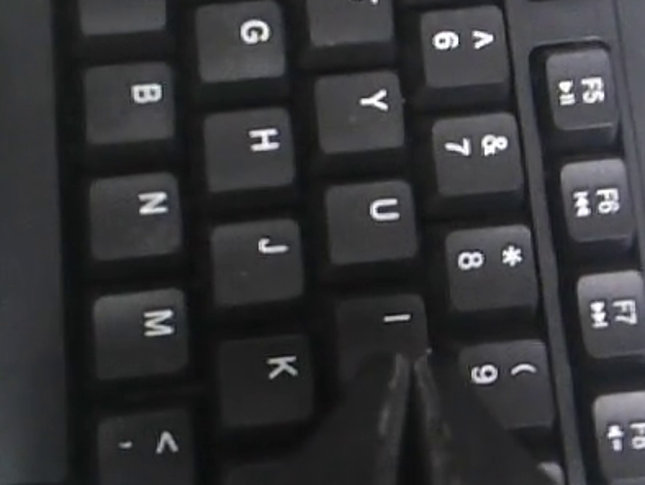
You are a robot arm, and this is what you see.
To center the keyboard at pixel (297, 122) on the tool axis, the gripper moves 1.9cm to the left and 4.3cm up.
